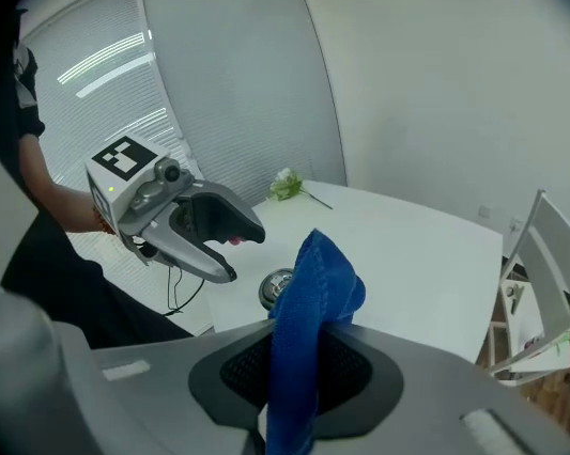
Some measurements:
* **nearest to cam (the spot at x=229, y=291|the spot at x=288, y=374):** The spot at x=288, y=374
* **nearest to cam (the spot at x=413, y=191|the blue cloth @ x=310, y=314):** The blue cloth @ x=310, y=314
* **nearest to cam (the spot at x=281, y=213|the spot at x=277, y=255):** The spot at x=277, y=255
* **nearest to cam (the spot at x=270, y=202|the spot at x=312, y=341):** The spot at x=312, y=341
* **dist the blue cloth @ x=310, y=314 to the spot at x=229, y=291:** 32 cm
